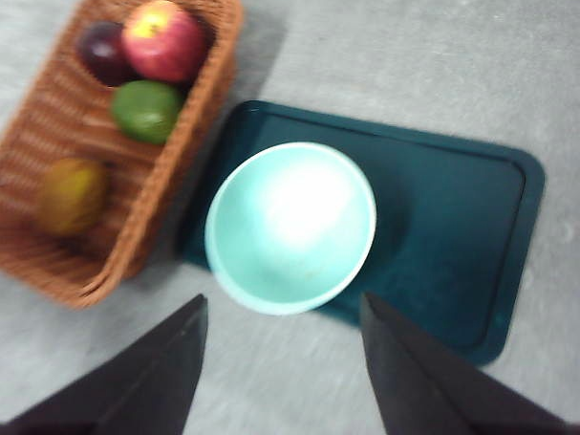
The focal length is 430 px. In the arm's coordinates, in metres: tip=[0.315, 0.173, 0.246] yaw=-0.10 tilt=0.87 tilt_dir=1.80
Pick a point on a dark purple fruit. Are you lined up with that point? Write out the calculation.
Dark purple fruit: at (103, 54)
Where the gripper would land, going straight down: (387, 366)
Offset right in the image ≈ -0.213 m
Offset up in the image ≈ 0.260 m
Image right, in the arm's axes = (cos(yaw), sin(yaw)) = (cos(-0.10), sin(-0.10)) = (0.995, -0.100)
Image up, in the arm's axes = (-sin(yaw), cos(yaw)) = (0.100, 0.995)
Move = offset right × image right + offset up × image up = -0.213 × (0.995, -0.100) + 0.260 × (0.100, 0.995) = (-0.186, 0.280) m
New position = tip + move = (0.315, 0.173) + (-0.186, 0.280) = (0.129, 0.453) m
Distance to move = √((-0.186)² + 0.280²) = 0.336 m
Lined up (within 0.02 m)? 0.336 ≥ 0.02, so no
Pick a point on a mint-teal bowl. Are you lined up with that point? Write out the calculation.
Mint-teal bowl: at (290, 227)
Where the gripper would land, going straight down: (387, 366)
Offset right in the image ≈ -0.065 m
Offset up in the image ≈ 0.106 m
Image right, in the arm's axes = (cos(yaw), sin(yaw)) = (cos(-0.10), sin(-0.10)) = (0.995, -0.100)
Image up, in the arm's axes = (-sin(yaw), cos(yaw)) = (0.100, 0.995)
Move = offset right × image right + offset up × image up = -0.065 × (0.995, -0.100) + 0.106 × (0.100, 0.995) = (-0.054, 0.112) m
New position = tip + move = (0.315, 0.173) + (-0.054, 0.112) = (0.261, 0.285) m
Distance to move = √((-0.054)² + 0.112²) = 0.124 m
Lined up (within 0.02 m)? 0.124 ≥ 0.02, so no
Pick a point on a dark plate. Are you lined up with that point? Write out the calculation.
Dark plate: at (465, 235)
Where the gripper would land, going straight down: (387, 366)
Offset right in the image ≈ 0.066 m
Offset up in the image ≈ 0.088 m
Image right, in the arm's axes = (cos(yaw), sin(yaw)) = (cos(-0.10), sin(-0.10)) = (0.995, -0.100)
Image up, in the arm's axes = (-sin(yaw), cos(yaw)) = (0.100, 0.995)
Move = offset right × image right + offset up × image up = 0.066 × (0.995, -0.100) + 0.088 × (0.100, 0.995) = (0.074, 0.081) m
New position = tip + move = (0.315, 0.173) + (0.074, 0.081) = (0.389, 0.254) m
Distance to move = √(0.074² + 0.081²) = 0.110 m
Lined up (within 0.02 m)? 0.110 ≥ 0.02, so no
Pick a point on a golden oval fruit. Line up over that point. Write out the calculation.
Golden oval fruit: at (72, 196)
Where the gripper would land, going straight down: (387, 366)
Offset right in the image ≈ -0.240 m
Offset up in the image ≈ 0.134 m
Image right, in the arm's axes = (cos(yaw), sin(yaw)) = (cos(-0.10), sin(-0.10)) = (0.995, -0.100)
Image up, in the arm's axes = (-sin(yaw), cos(yaw)) = (0.100, 0.995)
Move = offset right × image right + offset up × image up = -0.240 × (0.995, -0.100) + 0.134 × (0.100, 0.995) = (-0.225, 0.157) m
New position = tip + move = (0.315, 0.173) + (-0.225, 0.157) = (0.090, 0.330) m
Distance to move = √((-0.225)² + 0.157²) = 0.274 m
Lined up before moving (within 0.02 m)? 0.274 ≥ 0.02, so no
